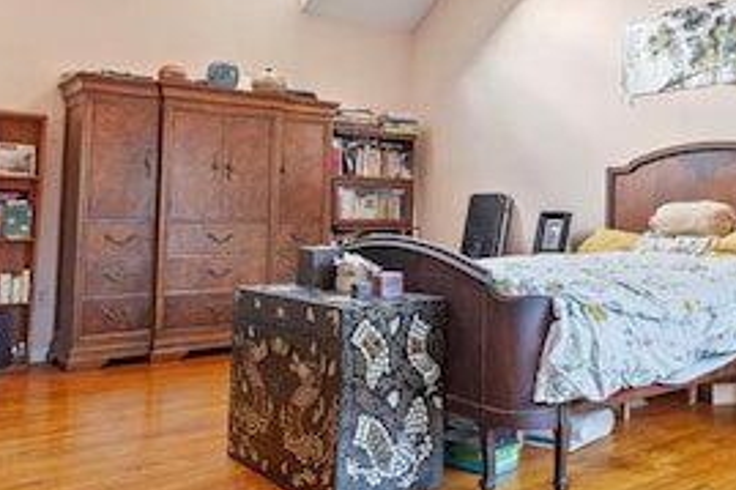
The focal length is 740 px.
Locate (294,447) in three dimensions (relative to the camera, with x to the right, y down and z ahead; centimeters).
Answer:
(-20, 63, 257)

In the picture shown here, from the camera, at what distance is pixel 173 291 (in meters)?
4.96

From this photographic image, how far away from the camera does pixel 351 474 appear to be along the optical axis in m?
2.37

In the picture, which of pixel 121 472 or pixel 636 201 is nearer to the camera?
pixel 121 472

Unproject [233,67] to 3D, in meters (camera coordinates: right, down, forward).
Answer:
(-0.84, -1.22, 5.22)

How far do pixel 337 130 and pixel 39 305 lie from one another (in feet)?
7.16

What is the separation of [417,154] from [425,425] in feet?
12.8

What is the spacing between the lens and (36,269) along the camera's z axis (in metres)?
5.06

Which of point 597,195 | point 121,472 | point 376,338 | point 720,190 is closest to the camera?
point 376,338

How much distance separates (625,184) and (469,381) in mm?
2358

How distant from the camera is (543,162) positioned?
16.5 ft

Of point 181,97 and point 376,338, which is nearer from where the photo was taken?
point 376,338

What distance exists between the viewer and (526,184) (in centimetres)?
517

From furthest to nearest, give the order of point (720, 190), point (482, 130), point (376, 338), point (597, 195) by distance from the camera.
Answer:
point (482, 130) > point (597, 195) > point (720, 190) > point (376, 338)

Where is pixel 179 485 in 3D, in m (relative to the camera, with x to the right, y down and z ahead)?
(-0.57, 0.77, 2.77)

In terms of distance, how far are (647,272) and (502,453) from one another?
946 mm

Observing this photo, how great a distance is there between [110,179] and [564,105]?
283cm

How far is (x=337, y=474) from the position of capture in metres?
2.35

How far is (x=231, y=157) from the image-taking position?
508 cm

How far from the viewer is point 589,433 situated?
114 inches

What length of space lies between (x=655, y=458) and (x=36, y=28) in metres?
4.39

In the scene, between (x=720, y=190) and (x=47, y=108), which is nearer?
(x=720, y=190)

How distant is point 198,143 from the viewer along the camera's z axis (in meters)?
4.97
